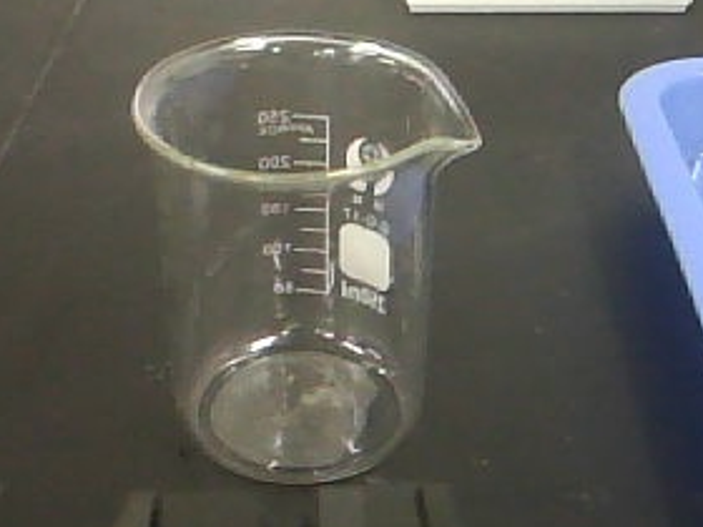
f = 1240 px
### Looking at this photo, what's the depth of the spot at x=114, y=194, in centimeters?
44.1 centimetres.

### Please tell me the depth of the spot at x=370, y=402 as seen from the camera. I need it in centimeters.
33.9 centimetres.

### Under 20 centimetres from the camera, the spot at x=3, y=468?
Nope.

### Tell me the distance from the viewpoint to the spot at x=475, y=314. I need it in centimeters.
38.2 centimetres.

### Which is nearer to us in this shot, the spot at x=101, y=422 or the spot at x=440, y=134?
The spot at x=440, y=134.

